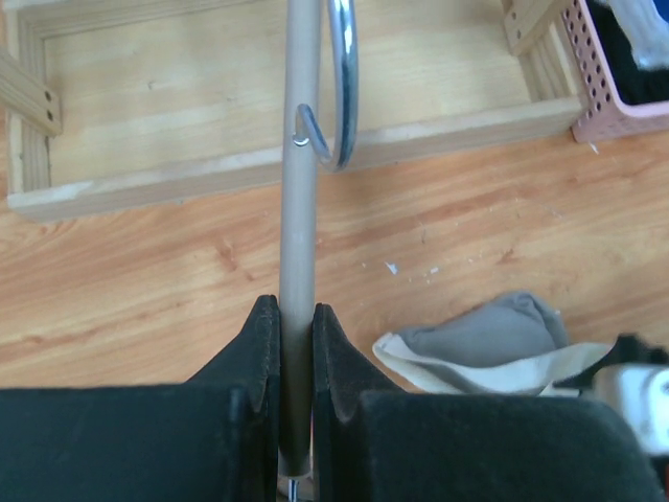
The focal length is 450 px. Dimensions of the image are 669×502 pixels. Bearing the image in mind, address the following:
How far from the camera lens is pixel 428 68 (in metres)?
0.505

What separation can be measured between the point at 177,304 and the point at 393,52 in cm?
36.0

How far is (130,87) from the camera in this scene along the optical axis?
0.488 meters

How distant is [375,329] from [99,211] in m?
0.309

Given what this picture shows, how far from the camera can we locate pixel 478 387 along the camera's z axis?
0.399 meters

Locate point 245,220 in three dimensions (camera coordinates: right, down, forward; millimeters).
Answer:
(-94, -32, 466)

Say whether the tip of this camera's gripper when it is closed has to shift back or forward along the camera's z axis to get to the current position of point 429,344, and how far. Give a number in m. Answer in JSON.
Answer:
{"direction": "forward", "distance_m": 0.283}

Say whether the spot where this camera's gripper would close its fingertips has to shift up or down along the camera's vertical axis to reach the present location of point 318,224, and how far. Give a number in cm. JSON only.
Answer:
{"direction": "up", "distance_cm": 4.7}

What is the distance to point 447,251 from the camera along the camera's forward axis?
0.465m

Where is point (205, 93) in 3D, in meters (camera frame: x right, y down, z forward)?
(-0.143, -0.173, 0.490)

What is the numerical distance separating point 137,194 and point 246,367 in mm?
399

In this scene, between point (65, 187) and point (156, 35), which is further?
point (156, 35)

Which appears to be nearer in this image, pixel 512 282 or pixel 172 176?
pixel 172 176

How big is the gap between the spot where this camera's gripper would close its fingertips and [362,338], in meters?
0.305

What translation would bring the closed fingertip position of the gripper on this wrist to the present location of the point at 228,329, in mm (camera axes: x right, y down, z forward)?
(-95, 58, 293)

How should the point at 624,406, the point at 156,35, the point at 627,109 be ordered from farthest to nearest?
the point at 156,35
the point at 627,109
the point at 624,406

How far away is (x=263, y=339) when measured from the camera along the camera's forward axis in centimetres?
10.5

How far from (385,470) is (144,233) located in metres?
0.474

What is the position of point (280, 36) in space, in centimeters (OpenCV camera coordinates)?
(-6.2, -24.3, 50.8)

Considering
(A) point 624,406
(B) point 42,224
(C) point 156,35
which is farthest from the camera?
(C) point 156,35

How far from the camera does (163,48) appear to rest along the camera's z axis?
0.500 m

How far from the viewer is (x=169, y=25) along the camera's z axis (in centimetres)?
50.6

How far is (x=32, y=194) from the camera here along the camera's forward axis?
412mm

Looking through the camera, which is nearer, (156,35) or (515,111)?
(515,111)

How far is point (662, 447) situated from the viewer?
21.3cm

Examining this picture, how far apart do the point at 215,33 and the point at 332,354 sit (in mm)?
507

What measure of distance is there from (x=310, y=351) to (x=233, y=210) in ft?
1.198
